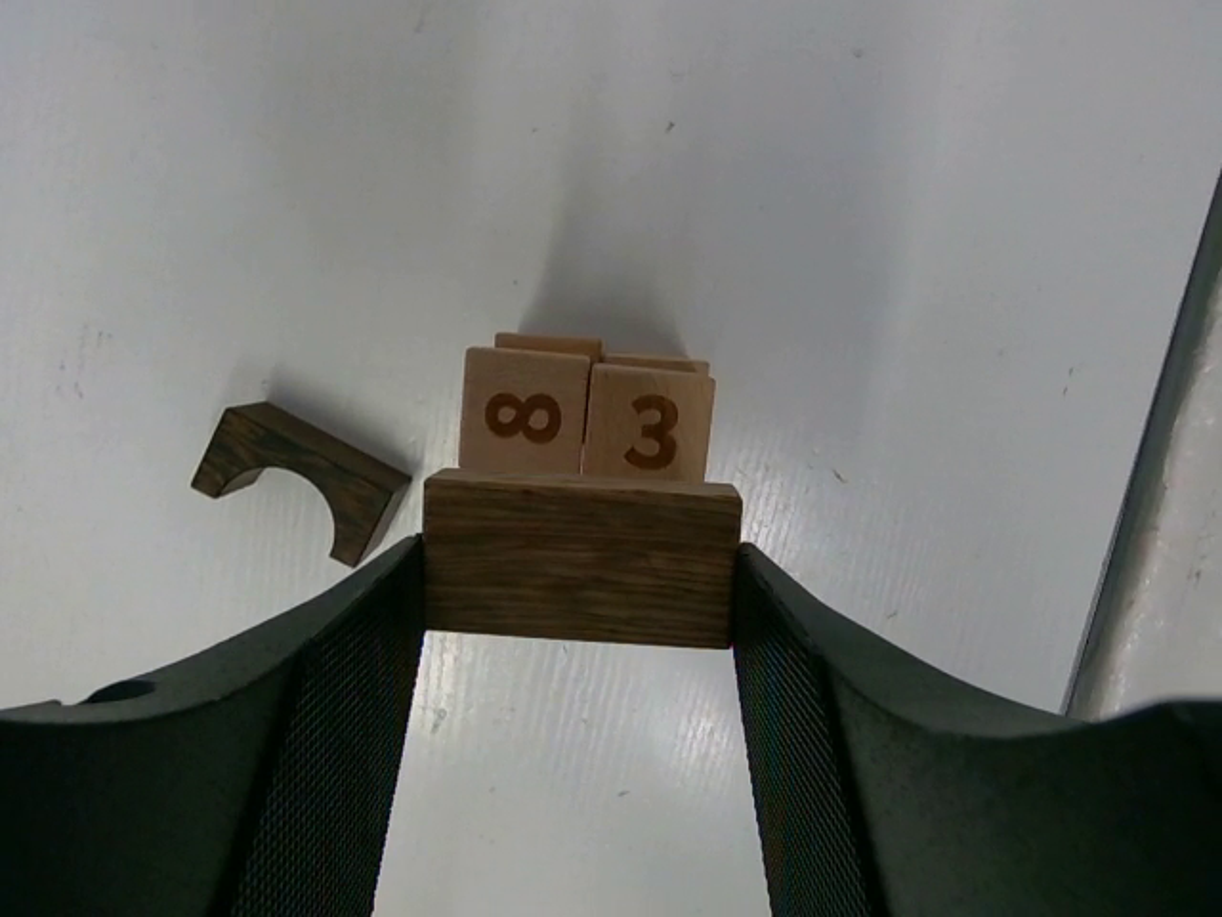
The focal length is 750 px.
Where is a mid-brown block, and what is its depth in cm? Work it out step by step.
Location: (562, 558)
Edge pixels: (575, 638), (583, 478)
Span in pixels = sqrt((583 - 575)^2 + (638 - 478)^2) = 160 px
True span ≈ 3.1 cm
Distance = focal length * true span / span in pixels = 750 * 3.1 / 160 = 14.5 cm
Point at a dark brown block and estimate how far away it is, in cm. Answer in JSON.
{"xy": [256, 438], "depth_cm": 23.9}
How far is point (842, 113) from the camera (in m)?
0.255
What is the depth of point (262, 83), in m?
0.249
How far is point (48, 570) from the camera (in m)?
0.273
